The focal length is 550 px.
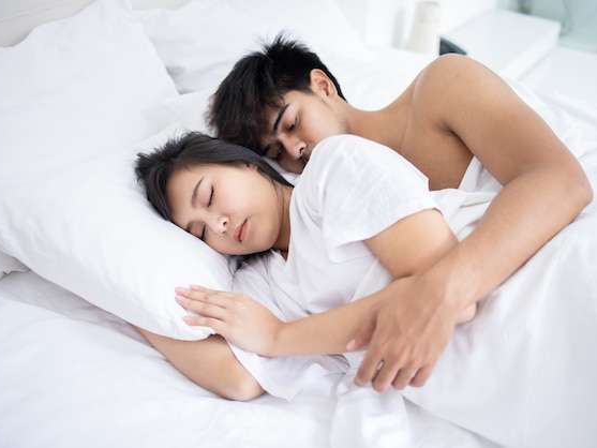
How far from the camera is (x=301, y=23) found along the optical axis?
5.96ft

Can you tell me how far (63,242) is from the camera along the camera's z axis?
1.00 m

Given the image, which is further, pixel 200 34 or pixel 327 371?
pixel 200 34

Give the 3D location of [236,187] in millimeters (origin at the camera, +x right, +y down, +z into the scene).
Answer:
(-126, -75, 1114)

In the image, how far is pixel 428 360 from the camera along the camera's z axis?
810 mm

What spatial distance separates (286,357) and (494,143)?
0.56 metres

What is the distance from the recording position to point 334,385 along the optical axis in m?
1.02

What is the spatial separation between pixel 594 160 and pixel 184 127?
3.14ft

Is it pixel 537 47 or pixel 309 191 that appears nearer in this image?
pixel 309 191

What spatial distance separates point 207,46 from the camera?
5.37ft

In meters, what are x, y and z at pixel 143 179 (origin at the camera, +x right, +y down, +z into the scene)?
(-0.34, -0.10, 1.19)

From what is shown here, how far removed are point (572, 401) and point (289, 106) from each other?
0.87 m

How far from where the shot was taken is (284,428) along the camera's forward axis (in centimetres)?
88

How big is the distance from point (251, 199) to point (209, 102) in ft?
1.40

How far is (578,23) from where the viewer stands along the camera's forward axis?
302 cm

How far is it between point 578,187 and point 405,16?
1.97 m

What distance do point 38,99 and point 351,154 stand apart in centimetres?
75

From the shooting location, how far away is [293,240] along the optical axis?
107 cm

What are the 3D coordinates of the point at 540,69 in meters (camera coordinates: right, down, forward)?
(1.24, -0.79, 2.80)

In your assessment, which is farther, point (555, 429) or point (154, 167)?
point (154, 167)

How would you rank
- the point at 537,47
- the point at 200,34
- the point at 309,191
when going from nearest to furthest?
the point at 309,191, the point at 200,34, the point at 537,47

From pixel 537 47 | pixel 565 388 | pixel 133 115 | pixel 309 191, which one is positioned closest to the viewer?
pixel 565 388

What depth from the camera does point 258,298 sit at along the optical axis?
111 cm
